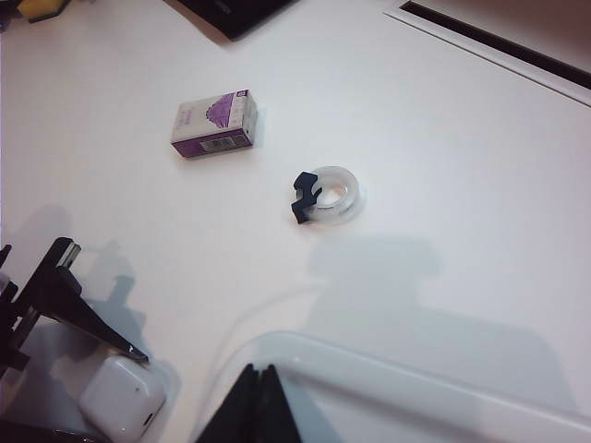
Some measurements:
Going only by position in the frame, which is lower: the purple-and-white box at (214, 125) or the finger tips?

the finger tips

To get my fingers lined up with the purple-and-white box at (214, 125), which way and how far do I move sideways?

left 78 mm

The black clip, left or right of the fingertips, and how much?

right 7 mm

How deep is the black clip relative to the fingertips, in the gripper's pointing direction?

~223 mm

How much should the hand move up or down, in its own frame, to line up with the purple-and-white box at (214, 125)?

down 47 mm

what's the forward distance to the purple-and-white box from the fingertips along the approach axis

~315 mm

